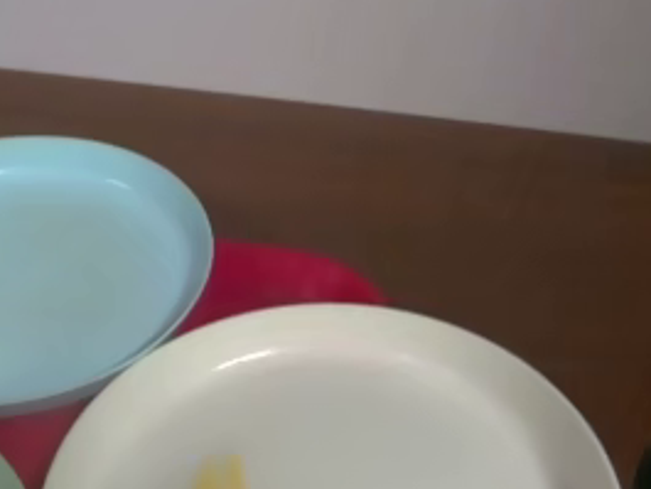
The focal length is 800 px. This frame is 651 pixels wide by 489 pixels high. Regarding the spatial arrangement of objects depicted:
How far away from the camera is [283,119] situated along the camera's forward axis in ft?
1.94

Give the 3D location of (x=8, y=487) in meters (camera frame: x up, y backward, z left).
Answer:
(-0.081, -0.261, 0.105)

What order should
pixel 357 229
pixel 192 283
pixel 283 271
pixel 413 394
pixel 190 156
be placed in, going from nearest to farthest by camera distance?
pixel 413 394, pixel 192 283, pixel 283 271, pixel 357 229, pixel 190 156

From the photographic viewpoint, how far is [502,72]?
0.61 m

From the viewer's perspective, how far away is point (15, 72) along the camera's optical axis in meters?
0.61

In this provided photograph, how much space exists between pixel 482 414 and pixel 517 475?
2.7 centimetres

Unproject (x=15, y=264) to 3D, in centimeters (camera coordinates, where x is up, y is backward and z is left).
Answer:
(-1.0, -37.9, 15.2)

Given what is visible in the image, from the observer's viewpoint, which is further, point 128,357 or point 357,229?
point 357,229

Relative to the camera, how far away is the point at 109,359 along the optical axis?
344mm

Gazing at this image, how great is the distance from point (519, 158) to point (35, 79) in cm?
37.2

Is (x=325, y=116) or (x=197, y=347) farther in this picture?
(x=325, y=116)

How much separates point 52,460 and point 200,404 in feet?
0.21

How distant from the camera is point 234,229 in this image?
45.4cm

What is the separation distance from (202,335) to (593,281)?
237 millimetres

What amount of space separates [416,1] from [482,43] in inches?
2.33

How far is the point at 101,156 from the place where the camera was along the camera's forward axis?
1.396 ft

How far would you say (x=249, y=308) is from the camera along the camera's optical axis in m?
0.39

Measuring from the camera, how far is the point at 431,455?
301 mm

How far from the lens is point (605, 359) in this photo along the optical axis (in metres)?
0.40

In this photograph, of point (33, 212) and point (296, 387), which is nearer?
point (296, 387)

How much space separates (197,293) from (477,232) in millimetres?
196

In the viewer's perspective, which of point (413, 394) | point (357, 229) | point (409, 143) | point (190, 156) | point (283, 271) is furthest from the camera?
point (409, 143)

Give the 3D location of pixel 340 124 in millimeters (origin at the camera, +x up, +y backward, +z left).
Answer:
(90, -594, -10)
